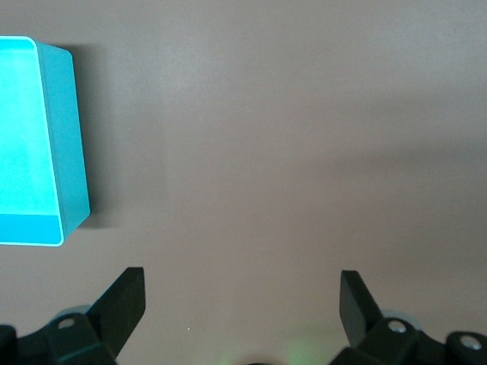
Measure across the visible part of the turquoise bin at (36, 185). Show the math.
Physical span ≈ 31.8 cm
Edge pixels: (38, 42), (38, 245)
Span in pixels = 245 − 42 = 203 px
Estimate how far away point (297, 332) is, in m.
0.67
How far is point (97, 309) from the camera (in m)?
0.12
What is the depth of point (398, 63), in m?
0.54
